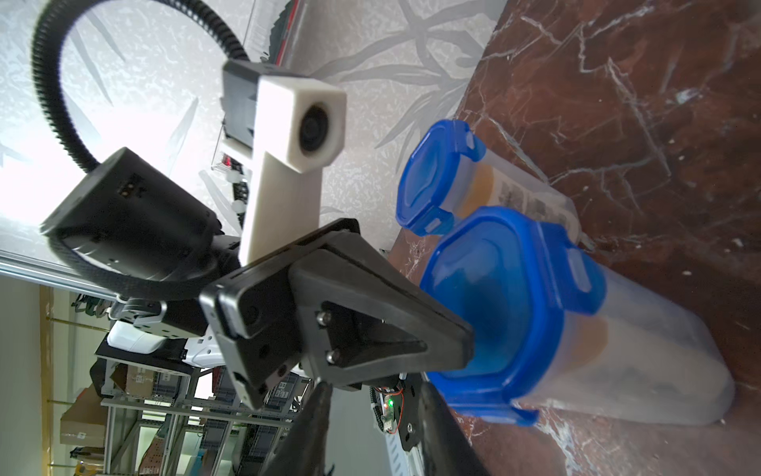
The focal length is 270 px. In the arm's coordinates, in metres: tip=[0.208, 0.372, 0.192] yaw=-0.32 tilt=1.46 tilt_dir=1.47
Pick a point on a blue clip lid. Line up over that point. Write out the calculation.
Blue clip lid: at (429, 174)
Going straight down, the gripper lands at: (480, 415)
Gap right in the image: about 0.020 m, ignoring height (the point only appears left of the landing spot because of the viewpoint)
Gap up in the image: about 0.149 m
Image right, in the arm's axes = (cos(yaw), sin(yaw)) = (cos(-0.32), sin(-0.32)) = (0.949, -0.315)
Image up, in the arm's axes = (-sin(yaw), cos(yaw)) = (0.315, 0.949)
Move = gap right * image right + gap up * image up = 0.020 * (0.949, -0.315) + 0.149 * (0.315, 0.949) = (0.066, 0.135) m
New position = tip + move = (0.208, 0.372) + (0.066, 0.135) = (0.274, 0.507) m
Length of the move = sqrt(0.066^2 + 0.135^2) = 0.150 m
Lined up to begin with (within 0.02 m)? 0.150 >= 0.02, so no
